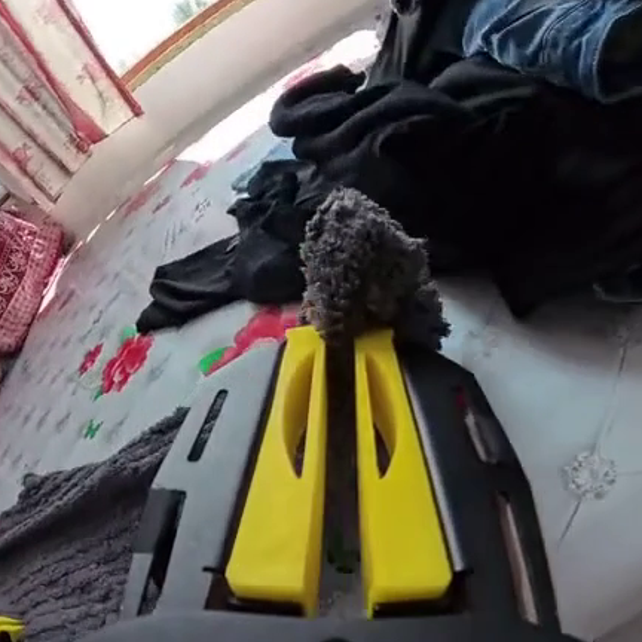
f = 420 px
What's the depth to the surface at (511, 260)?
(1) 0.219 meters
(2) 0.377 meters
(2) 0.377 meters

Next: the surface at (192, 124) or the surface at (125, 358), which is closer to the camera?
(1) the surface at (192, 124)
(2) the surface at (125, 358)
(2) the surface at (125, 358)

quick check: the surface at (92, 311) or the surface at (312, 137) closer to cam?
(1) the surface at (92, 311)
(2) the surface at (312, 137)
(2) the surface at (312, 137)

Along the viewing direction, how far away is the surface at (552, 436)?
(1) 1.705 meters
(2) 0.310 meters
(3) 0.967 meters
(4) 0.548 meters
(2) 0.310 meters

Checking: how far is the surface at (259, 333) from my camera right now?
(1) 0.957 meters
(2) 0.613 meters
(2) 0.613 meters

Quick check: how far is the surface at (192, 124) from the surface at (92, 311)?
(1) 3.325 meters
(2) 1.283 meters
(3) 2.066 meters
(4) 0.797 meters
(2) 1.283 meters

